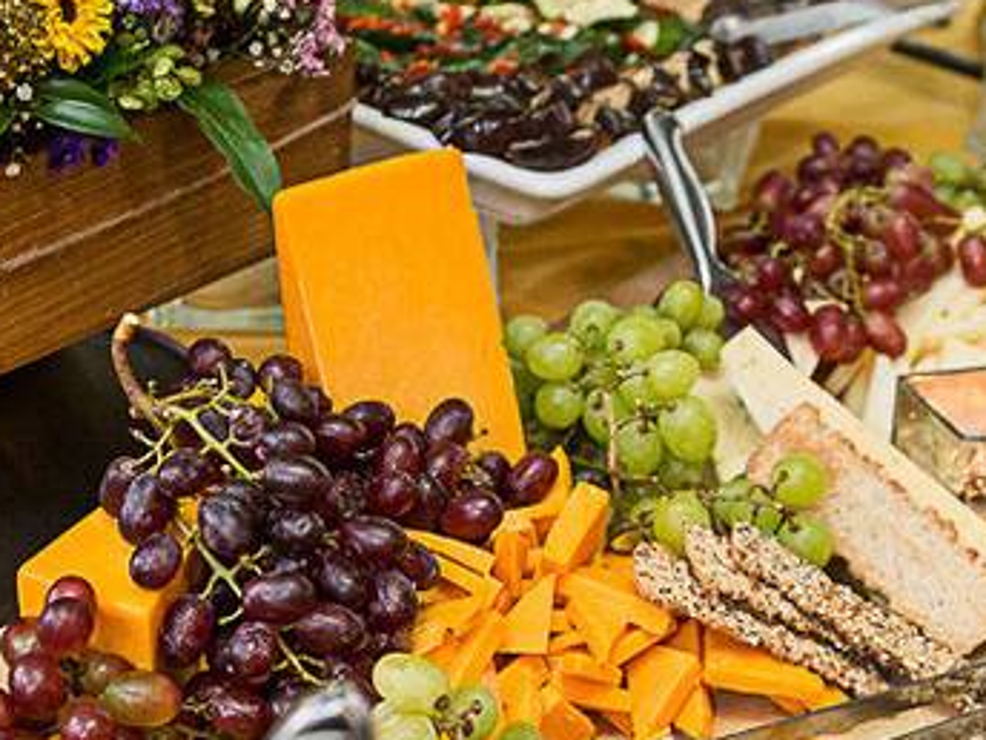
quick check: point (288, 1) or the white ceramic dish at pixel (703, 119) closer to cam?
(A) point (288, 1)
(B) the white ceramic dish at pixel (703, 119)

A

Determine the distance from point (116, 641) to the white ceramic dish at pixel (703, 119).
(A) 72.4 centimetres
(B) 48.4 centimetres
(C) 32.3 centimetres
(D) 21.6 centimetres

B

How far off is point (379, 486) from point (887, 695)?
(A) 9.0 centimetres
(B) 19.6 centimetres

B

From where this photo was taken, how far away is point (116, 641)?
(A) 79.2 centimetres
(B) 25.4 centimetres
(C) 44.9 centimetres

A

Does the gap between the lens and point (379, 486) exceed 40 centimetres?
(A) Yes
(B) No

A

Say the depth of point (887, 695).
(A) 85.0 centimetres
(B) 140.0 centimetres
(C) 230.6 centimetres

A

